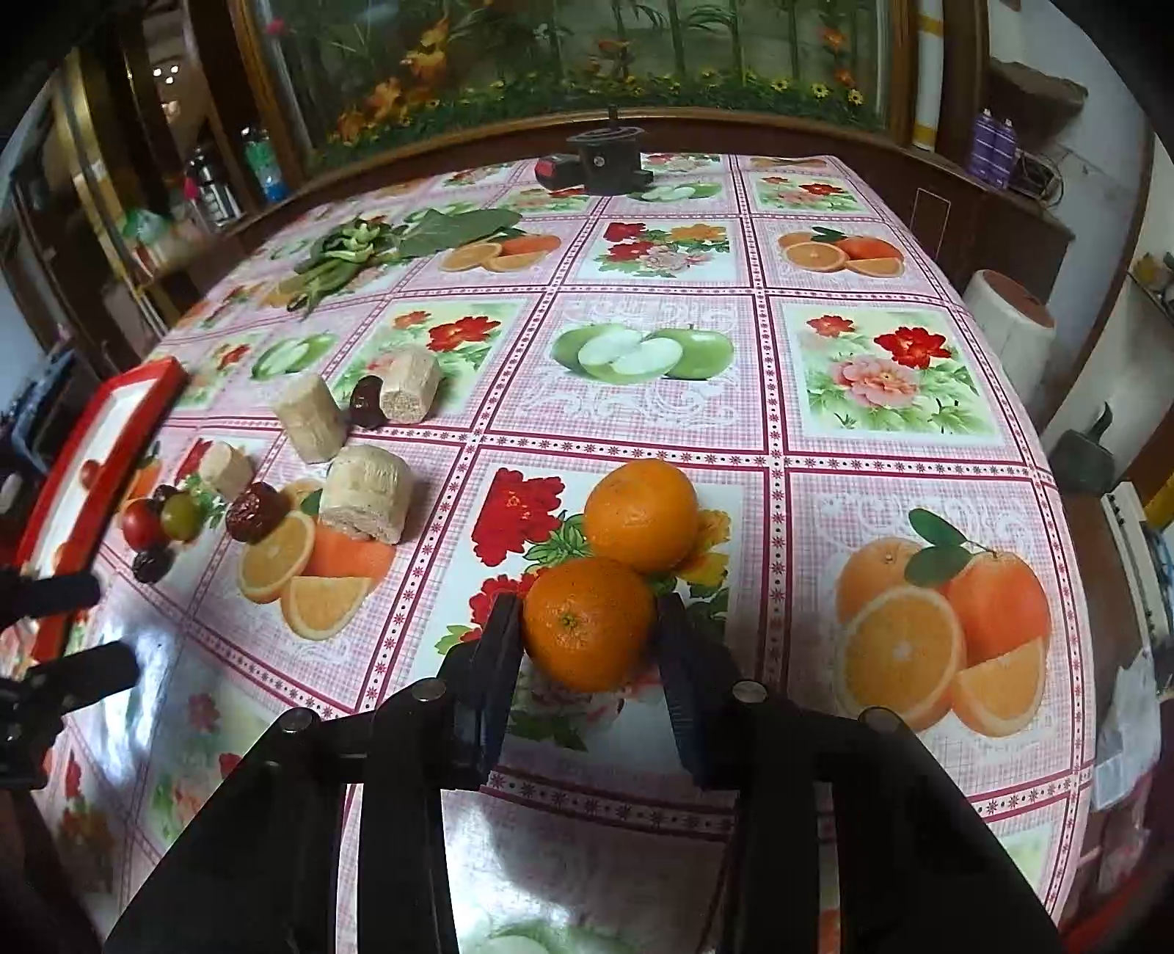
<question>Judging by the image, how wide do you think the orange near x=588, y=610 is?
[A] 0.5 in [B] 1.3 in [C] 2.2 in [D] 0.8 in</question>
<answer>B</answer>
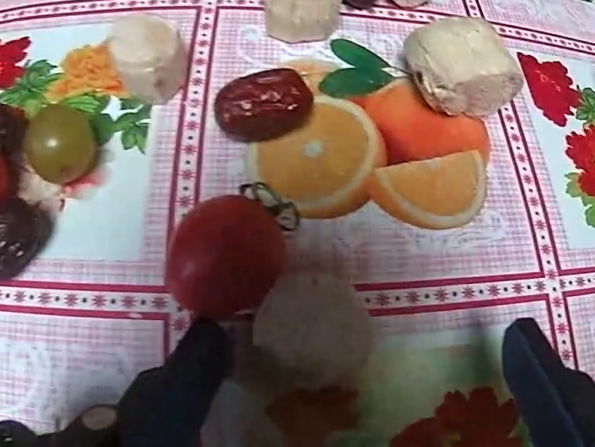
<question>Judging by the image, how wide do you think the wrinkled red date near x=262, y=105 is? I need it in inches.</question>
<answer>0.8 in</answer>
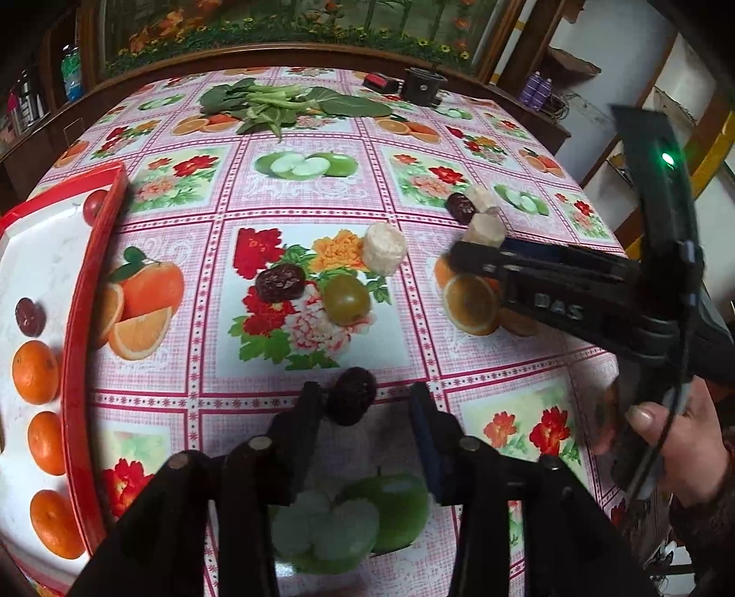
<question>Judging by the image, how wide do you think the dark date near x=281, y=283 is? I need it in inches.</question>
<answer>0.7 in</answer>
